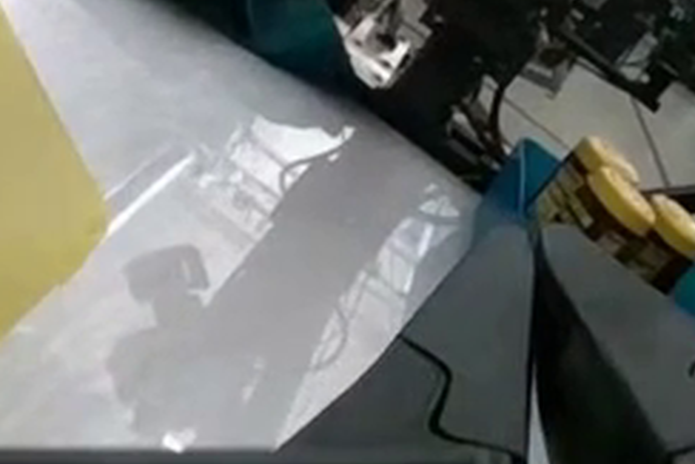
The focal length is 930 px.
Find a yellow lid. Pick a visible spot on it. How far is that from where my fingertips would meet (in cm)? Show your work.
Where the fingertips would meet: at (538, 272), depth ≈ 11.0 cm
Yellow lid: at (613, 192), depth ≈ 57.6 cm
Ahead = object depth - fingertip depth = 57.6 - 11.0 = 46.6 cm
Right of the fingertips ≈ 9.0 cm
Down from the fingertips ≈ 3.2 cm
Total distance = √(ahead² + right² + down²) = √(46.6² + 9.0² + 3.2²) = 47.6 cm
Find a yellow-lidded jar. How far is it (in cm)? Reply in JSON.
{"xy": [670, 249], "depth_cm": 60.7}
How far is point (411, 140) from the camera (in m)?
0.766
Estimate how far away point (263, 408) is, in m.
0.384
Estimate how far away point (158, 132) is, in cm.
51.2
